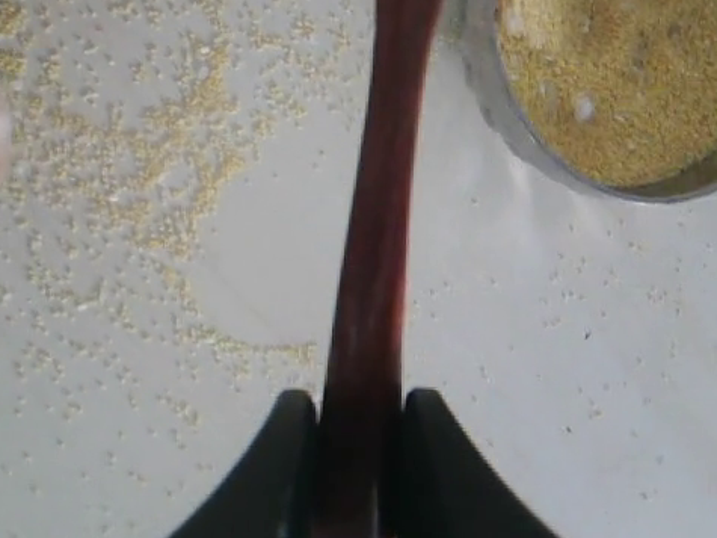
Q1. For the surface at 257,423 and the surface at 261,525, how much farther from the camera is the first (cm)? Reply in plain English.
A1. Seen from the camera, the surface at 257,423 lies further off than the surface at 261,525 by about 21.8 cm.

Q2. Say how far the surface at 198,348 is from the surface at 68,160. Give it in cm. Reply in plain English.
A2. The vector from the surface at 198,348 to the surface at 68,160 has a length of 8.3 cm.

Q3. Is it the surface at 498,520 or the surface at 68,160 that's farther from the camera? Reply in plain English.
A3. Between the surface at 498,520 and the surface at 68,160, the object deeper in the scene is the surface at 68,160.

